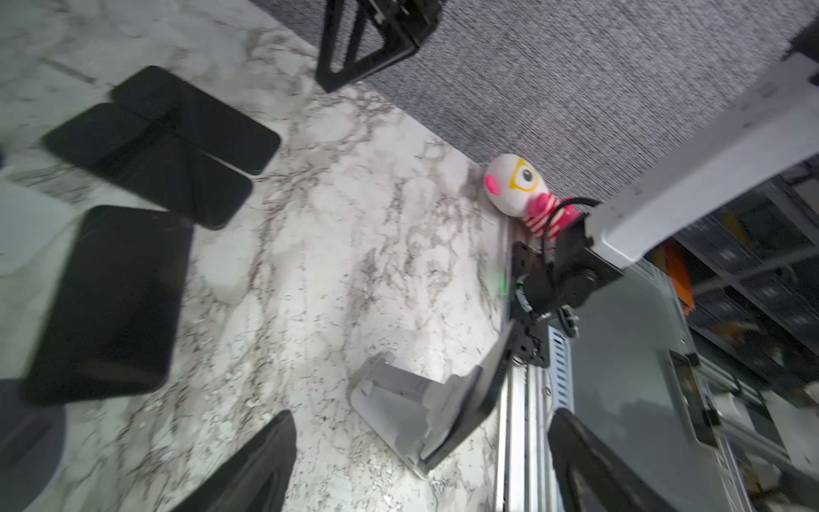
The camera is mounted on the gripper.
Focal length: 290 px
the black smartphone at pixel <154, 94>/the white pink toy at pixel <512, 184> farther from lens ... the white pink toy
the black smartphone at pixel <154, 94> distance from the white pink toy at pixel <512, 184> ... 18.6 in
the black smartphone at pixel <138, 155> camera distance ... 10.8 in
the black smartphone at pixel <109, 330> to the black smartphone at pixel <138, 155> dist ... 6.3 in
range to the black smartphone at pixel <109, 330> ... 8.5 in
